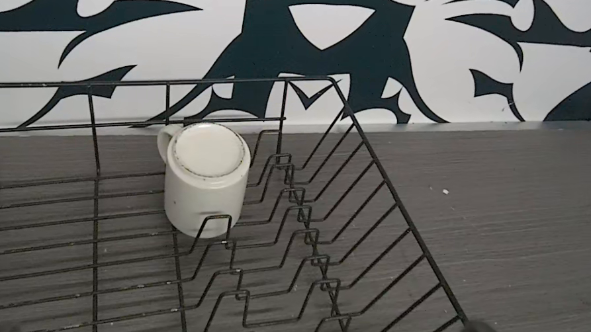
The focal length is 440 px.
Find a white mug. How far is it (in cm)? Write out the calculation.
Position in the image: (207, 176)
Endpoints: (201, 123), (212, 238)
Apparent size = sqrt((212 - 201)**2 + (238 - 123)**2) = 116 px
Physical size ~ 11.4 cm
Depth = focal length * physical size / apparent size = 440 * 11.4 / 116 = 43.2 cm
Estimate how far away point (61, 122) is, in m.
0.60
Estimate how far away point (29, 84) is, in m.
0.49
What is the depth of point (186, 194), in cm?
41.9
